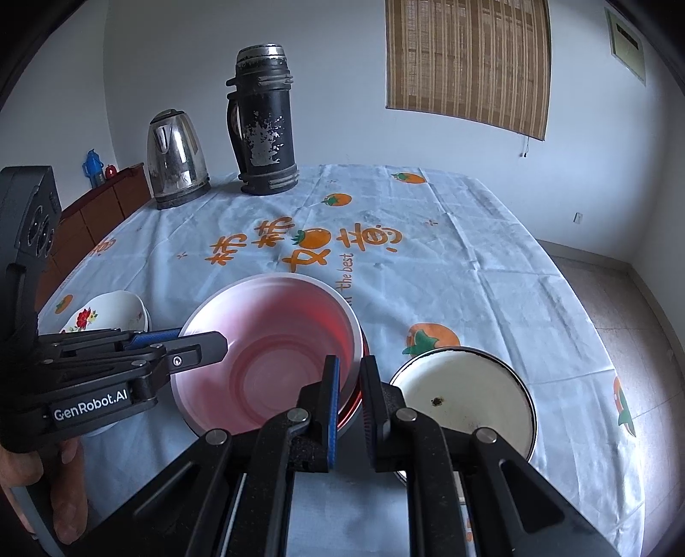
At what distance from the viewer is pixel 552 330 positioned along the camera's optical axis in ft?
0.767

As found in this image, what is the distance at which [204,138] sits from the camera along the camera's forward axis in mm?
1546

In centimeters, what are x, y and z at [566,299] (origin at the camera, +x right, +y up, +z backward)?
(30.6, -0.6, -26.8)

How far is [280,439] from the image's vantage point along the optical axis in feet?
0.219

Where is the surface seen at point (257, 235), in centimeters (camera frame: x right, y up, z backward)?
(-13.4, 9.0, -37.8)

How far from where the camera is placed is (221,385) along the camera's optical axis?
0.514ft

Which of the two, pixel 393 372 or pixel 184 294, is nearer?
pixel 393 372

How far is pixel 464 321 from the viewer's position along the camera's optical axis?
25.1 centimetres

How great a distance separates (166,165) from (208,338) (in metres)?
0.584

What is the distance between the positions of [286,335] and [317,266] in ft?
0.478

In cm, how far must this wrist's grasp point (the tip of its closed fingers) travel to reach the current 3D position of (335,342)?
3.5

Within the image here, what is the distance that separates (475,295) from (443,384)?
0.460 feet

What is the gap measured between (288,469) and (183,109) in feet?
7.614

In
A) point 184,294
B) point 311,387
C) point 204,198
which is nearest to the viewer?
point 311,387

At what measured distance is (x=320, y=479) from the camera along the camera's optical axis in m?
0.146

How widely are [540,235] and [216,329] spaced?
7.836ft

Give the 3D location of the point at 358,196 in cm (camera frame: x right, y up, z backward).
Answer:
(2.6, 19.0, -48.5)

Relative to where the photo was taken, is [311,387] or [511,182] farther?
[511,182]

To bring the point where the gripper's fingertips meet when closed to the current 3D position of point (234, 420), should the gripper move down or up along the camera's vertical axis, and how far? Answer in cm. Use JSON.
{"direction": "down", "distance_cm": 4.3}

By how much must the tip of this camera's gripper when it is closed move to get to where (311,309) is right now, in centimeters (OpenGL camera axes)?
(-2.3, 2.7, -4.5)

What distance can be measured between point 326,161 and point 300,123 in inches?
13.06

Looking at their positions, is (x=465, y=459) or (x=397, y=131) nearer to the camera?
(x=465, y=459)

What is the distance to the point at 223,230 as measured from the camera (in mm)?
400

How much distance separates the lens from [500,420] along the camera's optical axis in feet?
0.486

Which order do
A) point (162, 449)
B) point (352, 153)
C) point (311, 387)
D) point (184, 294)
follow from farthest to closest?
point (352, 153)
point (184, 294)
point (162, 449)
point (311, 387)

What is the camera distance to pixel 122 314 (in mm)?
219

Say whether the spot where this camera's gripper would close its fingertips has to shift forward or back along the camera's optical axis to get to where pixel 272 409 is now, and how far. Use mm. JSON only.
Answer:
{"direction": "forward", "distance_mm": 29}
